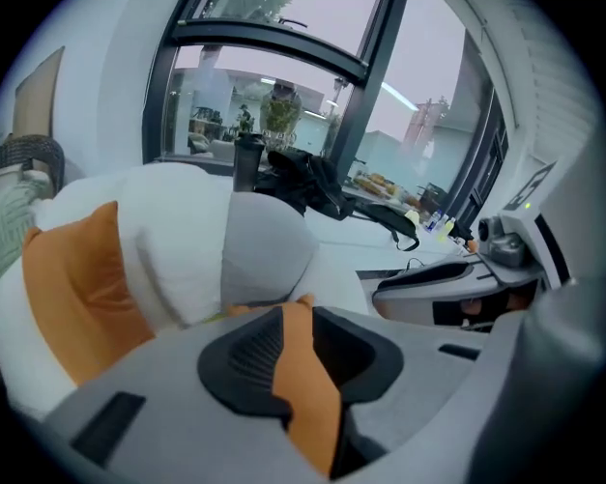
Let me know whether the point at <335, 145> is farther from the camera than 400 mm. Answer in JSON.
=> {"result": true}
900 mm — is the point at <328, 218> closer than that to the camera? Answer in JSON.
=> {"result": true}
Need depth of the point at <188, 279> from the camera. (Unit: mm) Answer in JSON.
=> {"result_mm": 254}
